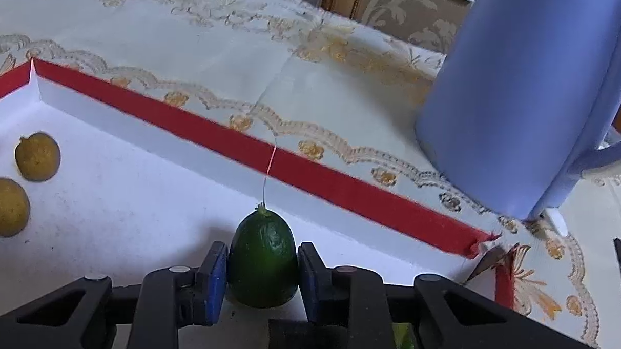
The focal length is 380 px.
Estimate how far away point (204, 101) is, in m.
0.279
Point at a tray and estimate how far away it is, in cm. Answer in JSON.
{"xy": [151, 182], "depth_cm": 20.7}
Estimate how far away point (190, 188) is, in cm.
20.8
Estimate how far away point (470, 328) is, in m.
0.060
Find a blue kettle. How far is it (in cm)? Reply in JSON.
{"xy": [515, 117], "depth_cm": 21.0}
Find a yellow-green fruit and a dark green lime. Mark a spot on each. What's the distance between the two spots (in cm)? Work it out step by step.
Yellow-green fruit: at (3, 205), depth ≈ 14.8 cm
Dark green lime: at (262, 263), depth ≈ 12.8 cm
Difference across the image ≈ 12.1 cm
Depth difference = 14.8 - 12.8 = 2.0 cm
Distance = √(difference across the image² + depth difference²) = √(12.1² + 2.0²) = 12.3 cm
